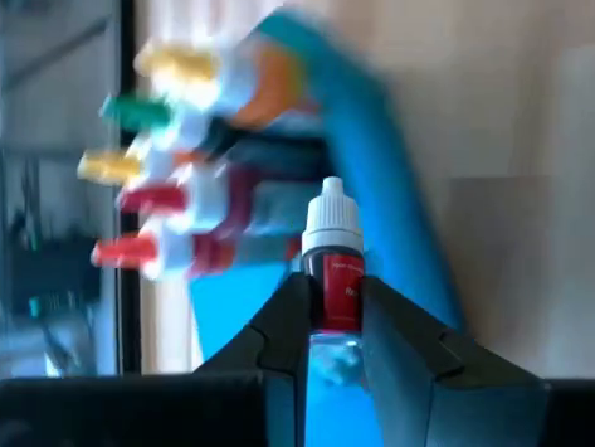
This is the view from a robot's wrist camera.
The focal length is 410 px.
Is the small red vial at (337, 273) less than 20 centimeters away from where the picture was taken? Yes.
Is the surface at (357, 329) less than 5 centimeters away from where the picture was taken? No.
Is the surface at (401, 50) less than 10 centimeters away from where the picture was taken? No.
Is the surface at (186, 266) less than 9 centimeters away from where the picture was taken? No.
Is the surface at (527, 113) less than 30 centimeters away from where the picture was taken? Yes.
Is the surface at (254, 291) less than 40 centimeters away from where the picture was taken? Yes.
